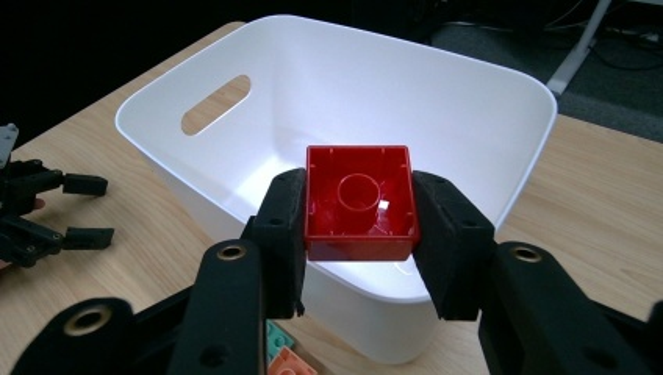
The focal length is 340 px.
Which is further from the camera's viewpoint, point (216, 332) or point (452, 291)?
point (452, 291)

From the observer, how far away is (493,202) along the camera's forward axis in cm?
28.4

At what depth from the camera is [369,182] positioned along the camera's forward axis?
0.326 ft

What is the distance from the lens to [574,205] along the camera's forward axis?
1.045 ft

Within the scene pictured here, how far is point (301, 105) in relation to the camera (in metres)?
0.37

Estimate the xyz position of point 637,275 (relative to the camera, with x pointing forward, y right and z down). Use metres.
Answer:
(0.272, 0.247, 0.071)

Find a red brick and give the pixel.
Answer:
(358, 203)

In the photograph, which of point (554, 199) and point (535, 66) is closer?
point (554, 199)

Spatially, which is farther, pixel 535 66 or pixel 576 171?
pixel 535 66

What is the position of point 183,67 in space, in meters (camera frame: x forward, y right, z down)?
(0.272, -0.118, -0.096)

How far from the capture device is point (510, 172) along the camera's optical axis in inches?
9.83

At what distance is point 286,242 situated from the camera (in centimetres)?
7.4

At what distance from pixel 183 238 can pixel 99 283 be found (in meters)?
0.09

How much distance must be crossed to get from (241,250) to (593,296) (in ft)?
1.01

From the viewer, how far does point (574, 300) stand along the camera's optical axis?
0.06m

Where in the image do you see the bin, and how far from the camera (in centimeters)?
(485,100), 24.1 centimeters

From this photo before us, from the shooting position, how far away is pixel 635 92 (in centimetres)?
135.7

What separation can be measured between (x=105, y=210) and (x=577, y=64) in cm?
177.2

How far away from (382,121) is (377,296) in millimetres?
215
